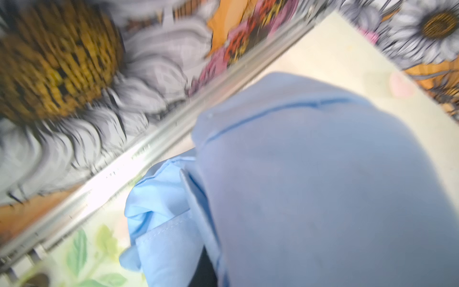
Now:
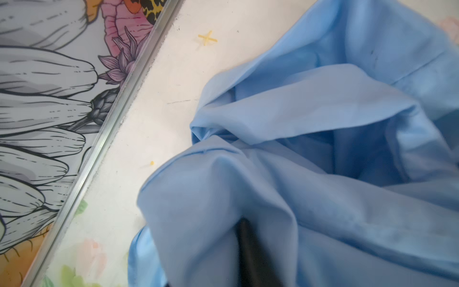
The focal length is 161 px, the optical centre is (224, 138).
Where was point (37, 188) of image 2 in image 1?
[101, 151]
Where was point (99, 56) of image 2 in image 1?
[193, 77]
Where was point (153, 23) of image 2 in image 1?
[227, 67]
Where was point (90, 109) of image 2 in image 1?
[165, 107]
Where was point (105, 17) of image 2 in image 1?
[212, 58]
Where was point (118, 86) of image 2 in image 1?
[186, 99]
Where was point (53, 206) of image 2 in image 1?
[94, 171]
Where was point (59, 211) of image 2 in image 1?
[92, 175]
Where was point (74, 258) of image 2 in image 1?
[115, 221]
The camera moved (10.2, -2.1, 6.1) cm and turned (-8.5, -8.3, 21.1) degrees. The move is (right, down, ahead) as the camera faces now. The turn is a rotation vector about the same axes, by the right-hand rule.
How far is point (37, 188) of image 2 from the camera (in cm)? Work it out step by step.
Match in image 1: (101, 151)
Lens distortion: small
Without the rotation = (101, 151) rotated by (8.5, 8.3, -21.1) degrees = (143, 162)
Shift in x = 143 − 37 = 106 px
Pixels from centre = 143 − 224 = -81 px
Depth = (focal length × move right − pixels from centre × move ahead) / shift = (161 × 10.2 − (-81) × 6.1) / 106 = (1642.2 − (-494.1)) / 106 = 2136.3 / 106 = 20.2 cm
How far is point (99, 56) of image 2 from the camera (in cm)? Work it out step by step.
Match in image 1: (193, 77)
Lens distortion: small, but non-square pixels can throw off triangulation
Depth by eye ≈ 19.8 cm
